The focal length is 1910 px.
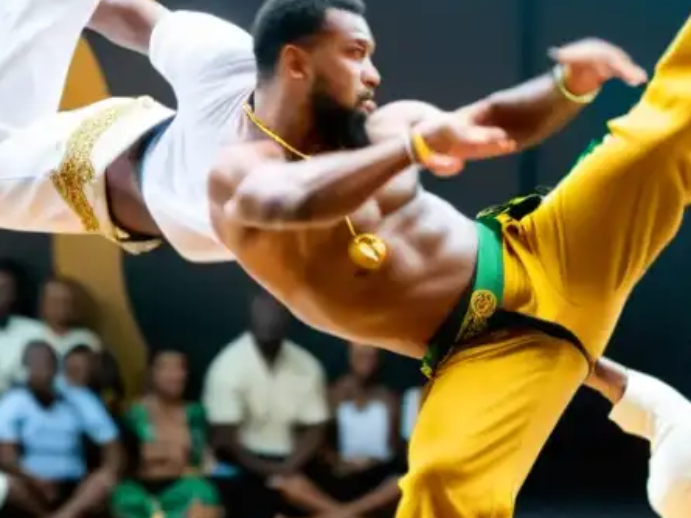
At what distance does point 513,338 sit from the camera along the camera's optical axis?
3734 millimetres

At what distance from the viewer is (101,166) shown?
434 centimetres

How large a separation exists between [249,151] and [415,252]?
37 centimetres

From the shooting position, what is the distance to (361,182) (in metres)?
3.22

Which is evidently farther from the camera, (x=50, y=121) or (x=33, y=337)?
(x=33, y=337)

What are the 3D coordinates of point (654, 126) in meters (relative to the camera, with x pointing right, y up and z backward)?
(0.59, 0.25, -3.58)

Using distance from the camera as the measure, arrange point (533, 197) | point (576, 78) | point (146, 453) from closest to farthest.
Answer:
point (576, 78)
point (533, 197)
point (146, 453)

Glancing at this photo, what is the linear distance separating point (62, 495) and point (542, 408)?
428 cm

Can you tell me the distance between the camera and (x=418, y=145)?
3.09 m

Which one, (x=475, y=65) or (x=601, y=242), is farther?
(x=475, y=65)

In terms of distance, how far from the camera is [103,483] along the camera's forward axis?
767 cm

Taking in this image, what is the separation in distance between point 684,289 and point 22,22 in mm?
5375

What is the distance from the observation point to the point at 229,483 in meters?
8.00

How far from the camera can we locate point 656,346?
922cm

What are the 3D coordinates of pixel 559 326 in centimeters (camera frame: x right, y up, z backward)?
(42, -13, -374)

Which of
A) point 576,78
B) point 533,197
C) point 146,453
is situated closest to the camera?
point 576,78

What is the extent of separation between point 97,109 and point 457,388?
129cm

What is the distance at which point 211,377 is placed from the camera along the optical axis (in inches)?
317

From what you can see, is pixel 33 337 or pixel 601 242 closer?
pixel 601 242

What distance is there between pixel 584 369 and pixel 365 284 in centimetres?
51

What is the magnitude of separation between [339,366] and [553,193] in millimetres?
5297

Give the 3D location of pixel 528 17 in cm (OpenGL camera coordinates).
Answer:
(84, 111, -870)

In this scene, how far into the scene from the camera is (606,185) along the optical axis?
144 inches
